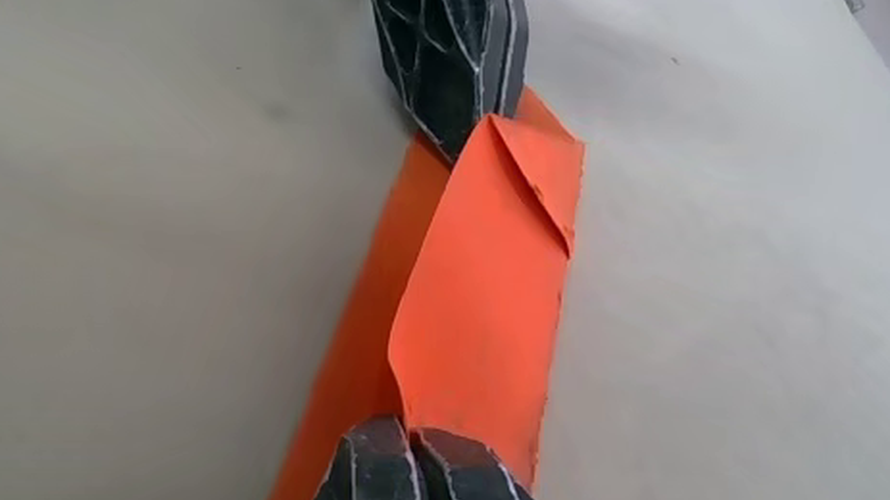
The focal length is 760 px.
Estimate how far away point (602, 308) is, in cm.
15.7
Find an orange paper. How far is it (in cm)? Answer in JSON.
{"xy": [443, 345], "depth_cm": 11.3}
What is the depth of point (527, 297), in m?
0.133
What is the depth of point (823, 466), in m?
0.161
